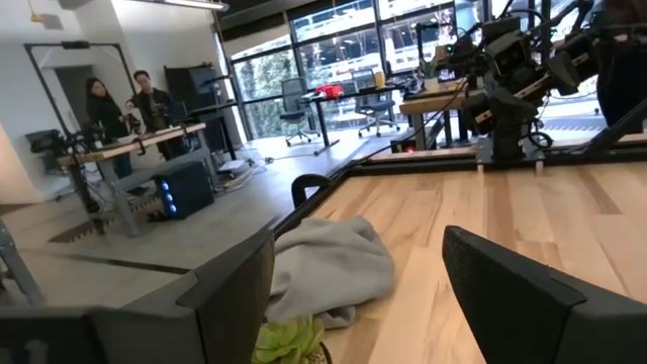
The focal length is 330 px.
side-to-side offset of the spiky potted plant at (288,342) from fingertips 4 cm to the left.
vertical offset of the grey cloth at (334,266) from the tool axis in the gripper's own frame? 16 cm down.
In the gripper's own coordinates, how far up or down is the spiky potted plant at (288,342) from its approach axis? 13 cm down.
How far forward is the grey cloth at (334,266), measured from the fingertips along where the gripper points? Approx. 23 cm.
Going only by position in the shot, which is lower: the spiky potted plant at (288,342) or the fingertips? The spiky potted plant at (288,342).
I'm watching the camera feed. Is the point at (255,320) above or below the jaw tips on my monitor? Below.
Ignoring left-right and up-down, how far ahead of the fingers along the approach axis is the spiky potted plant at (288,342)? Approx. 9 cm.
